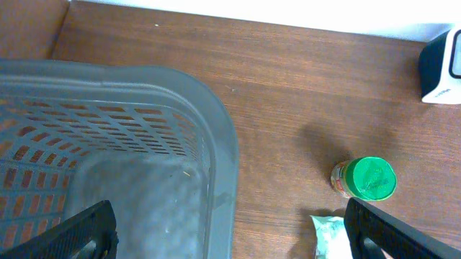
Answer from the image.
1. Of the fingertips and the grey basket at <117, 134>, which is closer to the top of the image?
The grey basket at <117, 134>.
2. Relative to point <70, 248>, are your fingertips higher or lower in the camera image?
Higher.
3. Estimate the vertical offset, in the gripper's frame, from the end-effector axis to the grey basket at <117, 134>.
7 centimetres down.
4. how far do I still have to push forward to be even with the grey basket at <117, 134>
~21 centimetres.
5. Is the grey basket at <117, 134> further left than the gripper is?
Yes.
